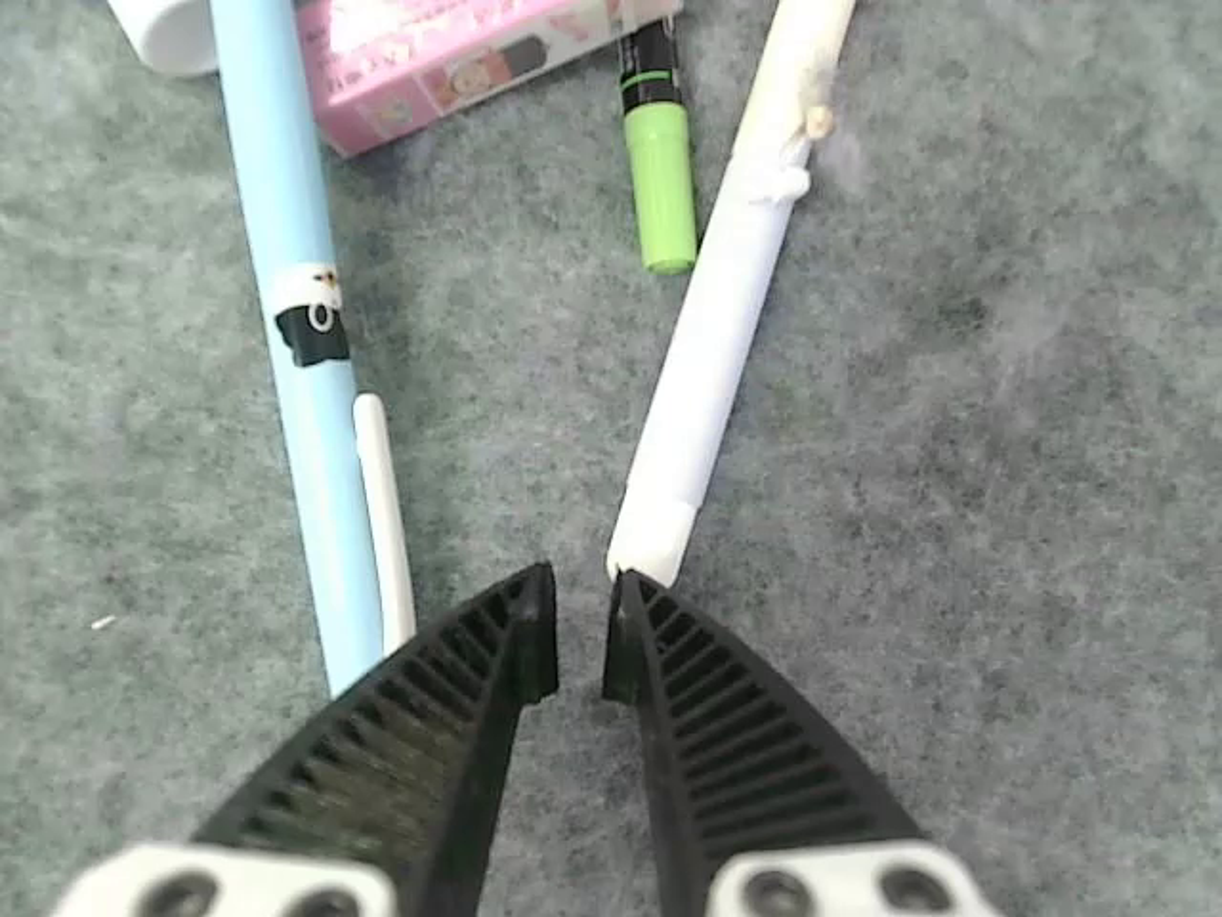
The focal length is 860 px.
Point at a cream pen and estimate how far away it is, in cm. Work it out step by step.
Location: (736, 308)
Opposite edges: (691, 275), (764, 298)
Apparent span = sqrt((764 - 691)**2 + (298 - 275)**2) = 77 px
True span ~ 1.2 cm
Depth = focal length * true span / apparent span = 860 * 1.2 / 77 = 13.4 cm
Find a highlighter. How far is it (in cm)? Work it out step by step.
Location: (659, 172)
Opposite edges: (628, 151), (691, 144)
Apparent span = sqrt((691 - 628)**2 + (151 - 144)**2) = 63 px
True span ~ 1.0 cm
Depth = focal length * true span / apparent span = 860 * 1.0 / 63 = 13.7 cm
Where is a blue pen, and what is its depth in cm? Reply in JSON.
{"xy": [308, 344], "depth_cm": 11.8}
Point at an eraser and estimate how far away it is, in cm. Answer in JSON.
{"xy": [461, 58], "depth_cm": 12.8}
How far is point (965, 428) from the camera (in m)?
0.146
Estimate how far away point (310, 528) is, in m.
0.121
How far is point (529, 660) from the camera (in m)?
0.113
